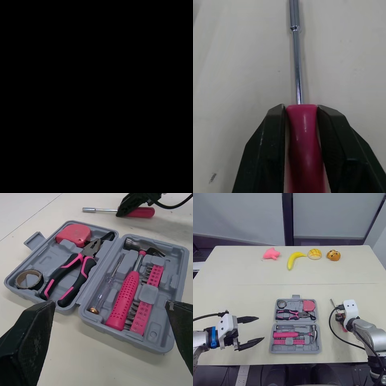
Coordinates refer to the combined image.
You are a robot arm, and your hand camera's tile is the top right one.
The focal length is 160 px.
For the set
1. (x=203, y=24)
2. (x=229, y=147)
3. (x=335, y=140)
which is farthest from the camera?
(x=203, y=24)

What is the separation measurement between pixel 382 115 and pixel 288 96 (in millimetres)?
62

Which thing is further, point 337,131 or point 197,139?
point 197,139

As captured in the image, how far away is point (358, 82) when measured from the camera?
10.9 centimetres

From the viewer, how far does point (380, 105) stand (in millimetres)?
103

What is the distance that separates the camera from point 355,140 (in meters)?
0.064

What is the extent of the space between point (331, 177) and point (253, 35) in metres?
0.108

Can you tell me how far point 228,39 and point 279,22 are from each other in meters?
0.042

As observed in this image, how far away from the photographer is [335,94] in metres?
0.107

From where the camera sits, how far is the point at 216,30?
0.404 feet

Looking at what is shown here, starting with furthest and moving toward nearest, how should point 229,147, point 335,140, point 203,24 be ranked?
1. point 203,24
2. point 229,147
3. point 335,140

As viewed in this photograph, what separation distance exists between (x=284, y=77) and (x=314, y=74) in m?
0.021

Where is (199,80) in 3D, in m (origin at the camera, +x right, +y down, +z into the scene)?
(-0.065, -0.011, 0.111)

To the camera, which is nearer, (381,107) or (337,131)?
(337,131)

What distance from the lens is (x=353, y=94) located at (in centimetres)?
10.7

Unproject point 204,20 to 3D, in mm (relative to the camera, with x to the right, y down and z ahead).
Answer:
(-68, -61, 125)

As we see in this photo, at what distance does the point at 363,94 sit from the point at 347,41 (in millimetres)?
43

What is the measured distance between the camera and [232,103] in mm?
107

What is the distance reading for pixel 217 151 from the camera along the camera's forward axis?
9.8cm

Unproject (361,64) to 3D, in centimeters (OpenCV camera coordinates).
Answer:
(5.1, -2.3, 11.3)

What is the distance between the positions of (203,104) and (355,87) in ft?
0.344

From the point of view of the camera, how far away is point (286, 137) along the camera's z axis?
90 millimetres

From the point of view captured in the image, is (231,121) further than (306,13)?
No
